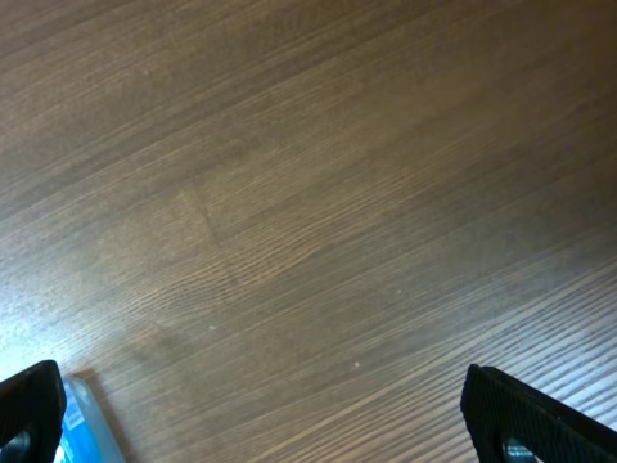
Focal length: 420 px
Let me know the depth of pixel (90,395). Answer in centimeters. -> 32 centimeters
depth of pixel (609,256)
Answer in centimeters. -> 35 centimeters
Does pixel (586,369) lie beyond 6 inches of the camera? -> yep
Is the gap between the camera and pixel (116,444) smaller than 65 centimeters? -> yep
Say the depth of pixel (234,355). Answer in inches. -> 13 inches
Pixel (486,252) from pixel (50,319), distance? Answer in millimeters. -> 360 millimeters
